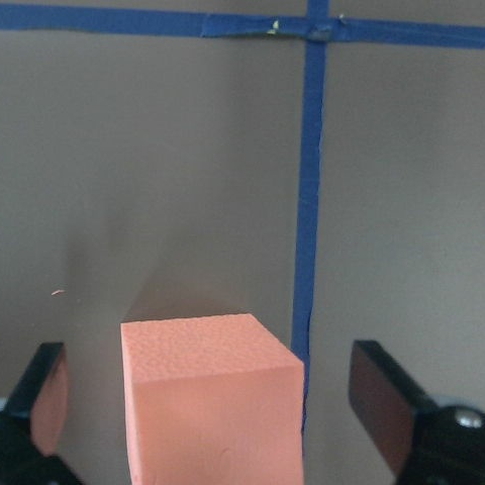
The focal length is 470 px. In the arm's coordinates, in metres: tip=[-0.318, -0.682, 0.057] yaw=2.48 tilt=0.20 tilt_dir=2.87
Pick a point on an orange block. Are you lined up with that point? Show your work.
Orange block: at (215, 386)
Spot straight below the gripper: (202, 348)
Error right in the image ≈ 0.002 m
Error up in the image ≈ -0.007 m
Image right, in the arm's axes = (cos(yaw), sin(yaw)) = (cos(2.48), sin(2.48)) = (-0.789, 0.614)
Image up, in the arm's axes = (-sin(yaw), cos(yaw)) = (-0.614, -0.789)
Move = error right · image right + error up · image up = 0.002 · (-0.789, 0.614) + (-0.007) · (-0.614, -0.789) = (0.003, 0.007) m
New position = tip + move = (-0.318, -0.682) + (0.003, 0.007) = (-0.315, -0.675) m
Distance to move = √(0.003² + 0.007²) = 0.008 m
Lined up (within 0.02 m)? 0.008 < 0.02, so yes
